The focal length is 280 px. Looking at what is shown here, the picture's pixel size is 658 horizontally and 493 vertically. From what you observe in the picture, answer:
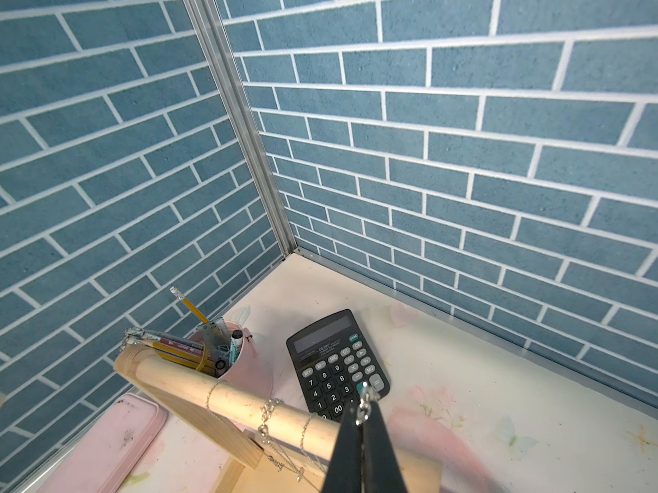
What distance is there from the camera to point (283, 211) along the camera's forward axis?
68.1 cm

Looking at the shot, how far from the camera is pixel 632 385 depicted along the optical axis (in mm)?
335

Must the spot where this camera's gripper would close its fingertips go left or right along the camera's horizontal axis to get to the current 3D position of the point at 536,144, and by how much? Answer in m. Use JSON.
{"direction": "right", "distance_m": 0.206}

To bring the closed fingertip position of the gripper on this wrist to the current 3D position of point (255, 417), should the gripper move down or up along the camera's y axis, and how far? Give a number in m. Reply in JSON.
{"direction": "down", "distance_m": 0.045}

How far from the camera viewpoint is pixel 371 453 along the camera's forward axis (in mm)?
68

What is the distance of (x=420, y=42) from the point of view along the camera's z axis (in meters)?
0.29

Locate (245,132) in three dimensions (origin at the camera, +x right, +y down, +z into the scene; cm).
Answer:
(-15.9, -20.7, 56.6)

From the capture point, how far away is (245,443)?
342 millimetres

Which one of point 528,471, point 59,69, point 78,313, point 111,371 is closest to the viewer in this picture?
point 528,471

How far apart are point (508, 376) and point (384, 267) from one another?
268 millimetres

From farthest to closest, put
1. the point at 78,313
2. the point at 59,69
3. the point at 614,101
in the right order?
1. the point at 78,313
2. the point at 59,69
3. the point at 614,101

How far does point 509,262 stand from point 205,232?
0.54 meters

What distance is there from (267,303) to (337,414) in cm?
26.5

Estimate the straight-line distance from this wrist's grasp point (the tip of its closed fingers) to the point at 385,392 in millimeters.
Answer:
350

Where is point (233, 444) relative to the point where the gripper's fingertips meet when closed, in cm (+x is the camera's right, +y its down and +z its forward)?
(-11.8, 15.9, 23.1)

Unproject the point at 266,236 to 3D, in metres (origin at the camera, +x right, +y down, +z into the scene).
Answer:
(-0.148, -0.022, 0.696)

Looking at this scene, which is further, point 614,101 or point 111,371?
point 111,371

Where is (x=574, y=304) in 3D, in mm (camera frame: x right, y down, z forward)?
(321, 70, 330)

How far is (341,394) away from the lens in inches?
15.83

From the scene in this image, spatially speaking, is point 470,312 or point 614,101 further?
point 470,312

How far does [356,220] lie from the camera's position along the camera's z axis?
0.53 meters

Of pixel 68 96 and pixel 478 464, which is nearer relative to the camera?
pixel 478 464

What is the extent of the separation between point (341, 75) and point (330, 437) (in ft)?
1.28

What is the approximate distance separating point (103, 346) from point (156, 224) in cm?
21.3

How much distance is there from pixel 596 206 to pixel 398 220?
9.87 inches

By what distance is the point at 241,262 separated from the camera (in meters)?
0.66

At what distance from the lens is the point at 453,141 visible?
327mm
